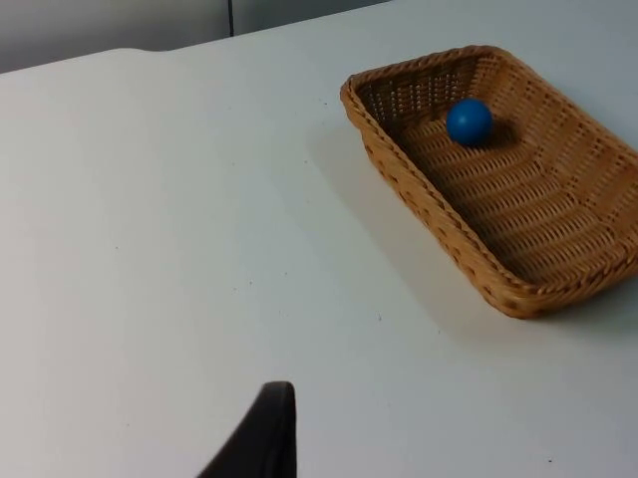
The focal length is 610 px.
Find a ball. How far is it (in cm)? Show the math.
Pixel: (469, 119)
Endpoints: (470, 98), (470, 147)
Span in pixels = 147 - 98 = 49 px
Physical span ~ 5.0 cm
Distance from the camera = focal length * physical span / span in pixels = 610 * 5.0 / 49 = 62.2 cm
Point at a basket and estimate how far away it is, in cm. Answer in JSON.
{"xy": [401, 172], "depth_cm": 53.6}
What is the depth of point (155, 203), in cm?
56.9
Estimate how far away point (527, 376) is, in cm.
45.8
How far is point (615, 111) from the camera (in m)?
0.691
